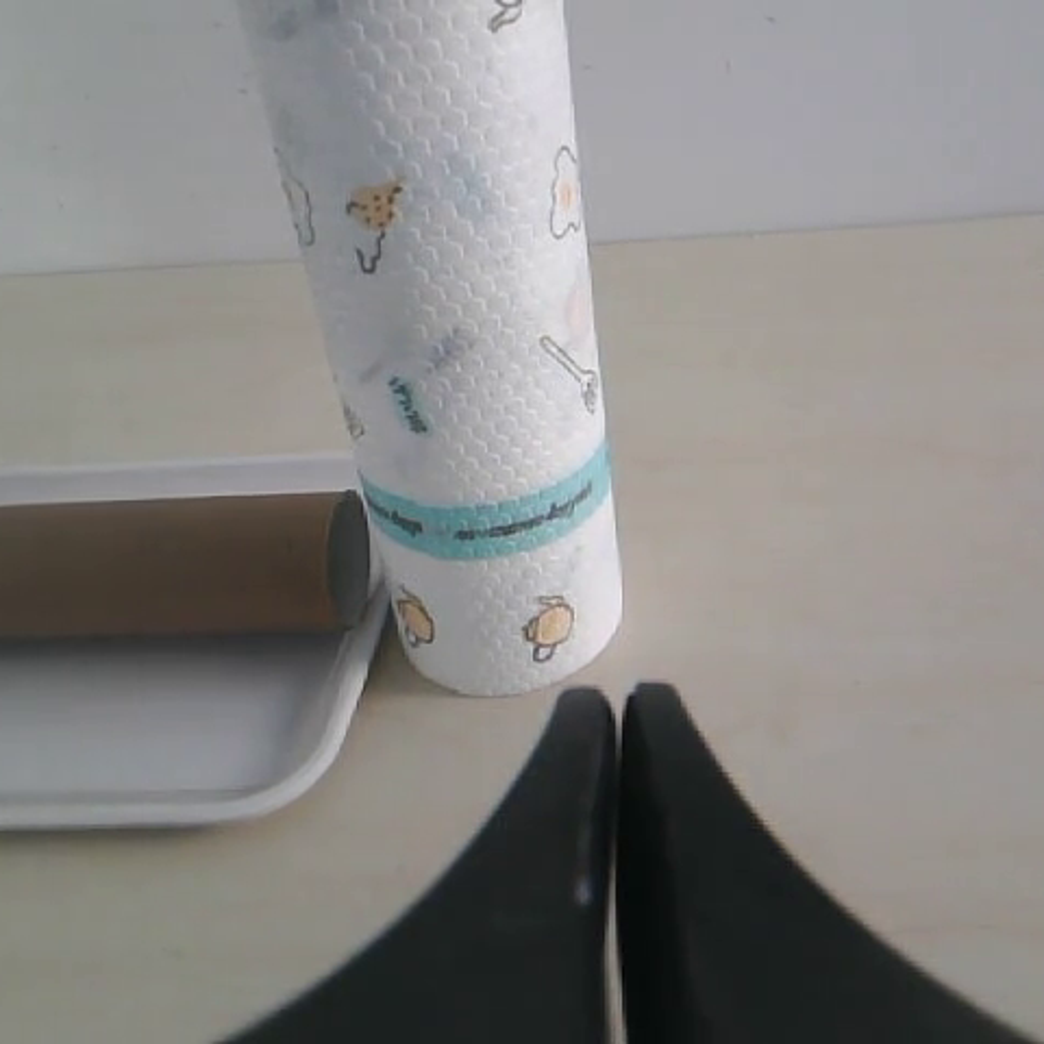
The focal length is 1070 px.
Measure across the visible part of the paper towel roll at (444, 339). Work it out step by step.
Real span ≈ 7.6 cm
Edges: (328, 351), (592, 324)
Apparent span = √((592 − 328)² + (351 − 324)²) = 265 px
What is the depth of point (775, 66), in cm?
61.1
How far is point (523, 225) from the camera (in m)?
0.28
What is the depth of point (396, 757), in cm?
34.6
